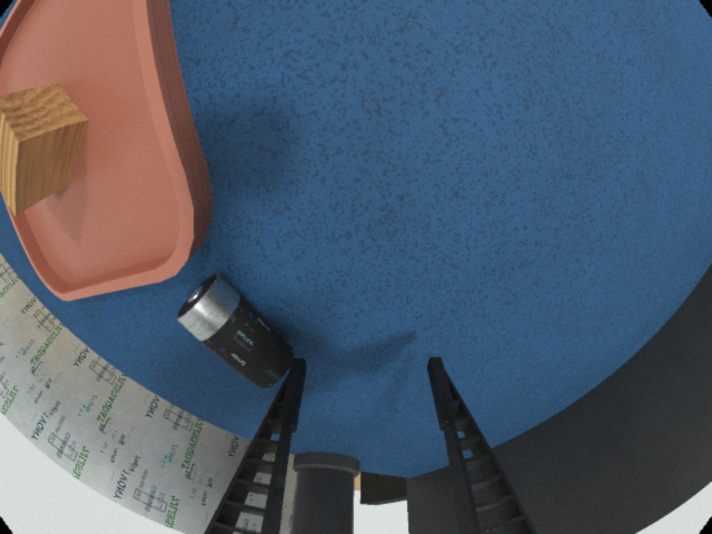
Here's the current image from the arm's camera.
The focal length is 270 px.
[INFO] the battery at column 236, row 332–pixel column 102, row 108 distance: 14 cm.
[INFO] viewer distance to pixel column 337, row 319: 15 cm.
[INFO] pixel column 83, row 356 rearward offset from pixel column 648, row 280: 19 cm.
[INFO] pixel column 497, row 335 depth value: 16 cm.
[INFO] viewer distance to pixel column 179, row 355: 18 cm.
[INFO] pixel column 460, row 366/the battery at column 236, row 332 farther from lens: Pixel column 460, row 366.
